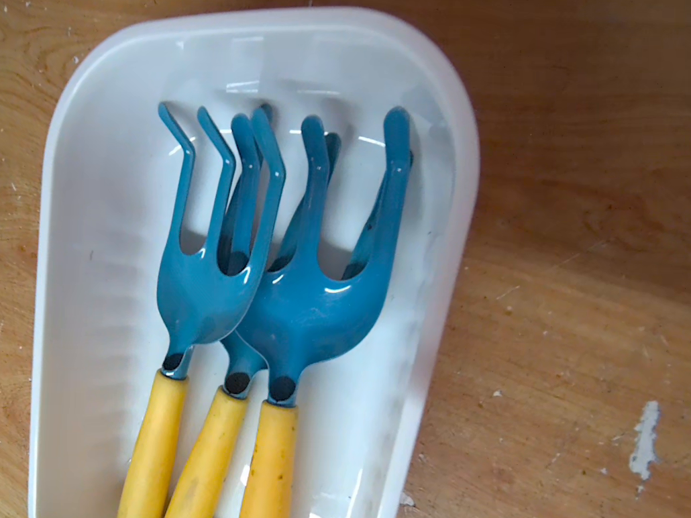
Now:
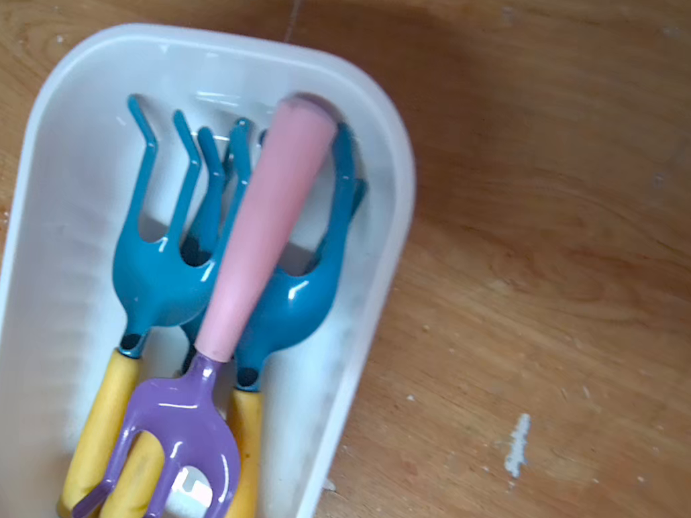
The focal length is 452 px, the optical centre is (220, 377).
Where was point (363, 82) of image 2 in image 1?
[404, 34]
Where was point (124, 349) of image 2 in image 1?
[166, 370]
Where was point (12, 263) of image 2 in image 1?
[45, 297]
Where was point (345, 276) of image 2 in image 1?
[401, 264]
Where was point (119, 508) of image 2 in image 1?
out of view
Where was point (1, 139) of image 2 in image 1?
[33, 172]
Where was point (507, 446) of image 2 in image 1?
[630, 442]
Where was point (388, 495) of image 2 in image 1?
[479, 508]
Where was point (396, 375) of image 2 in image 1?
[477, 368]
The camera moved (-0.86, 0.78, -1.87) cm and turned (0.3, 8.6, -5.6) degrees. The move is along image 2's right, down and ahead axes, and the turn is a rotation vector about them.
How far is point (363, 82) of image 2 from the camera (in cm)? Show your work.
Match in image 1: (404, 34)
Lens distortion: small, but non-square pixels can throw off triangulation
Estimated depth ~ 15.4 cm
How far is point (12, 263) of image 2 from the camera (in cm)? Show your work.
Match in image 1: (45, 297)
Lens distortion: small, but non-square pixels can throw off triangulation
Estimated depth ~ 20.7 cm
